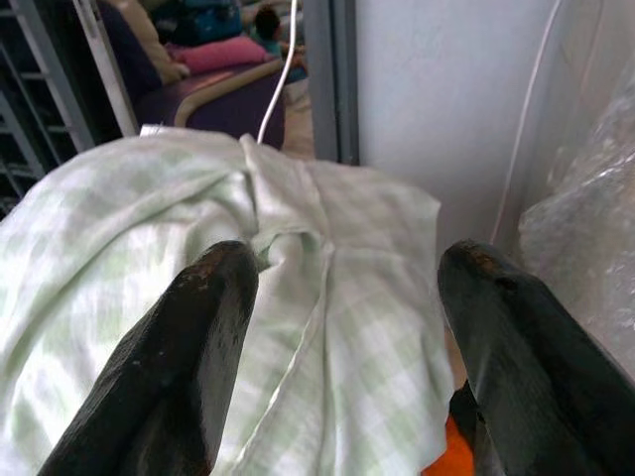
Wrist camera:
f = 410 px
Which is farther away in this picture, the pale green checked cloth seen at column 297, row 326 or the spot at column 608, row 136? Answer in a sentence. For the pale green checked cloth seen at column 297, row 326 versus the spot at column 608, row 136, the deeper object is the spot at column 608, row 136.
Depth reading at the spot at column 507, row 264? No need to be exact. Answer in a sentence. As far as I can tell, the spot at column 507, row 264 is 8cm from the camera.
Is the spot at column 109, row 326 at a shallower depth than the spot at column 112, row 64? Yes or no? Yes
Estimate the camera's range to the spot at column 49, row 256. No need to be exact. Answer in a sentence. Measured from the camera, the spot at column 49, row 256 is 18cm away.
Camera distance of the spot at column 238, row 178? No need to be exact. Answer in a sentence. The spot at column 238, row 178 is at a depth of 24cm.
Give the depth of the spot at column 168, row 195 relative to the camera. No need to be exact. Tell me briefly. The depth of the spot at column 168, row 195 is 22cm.
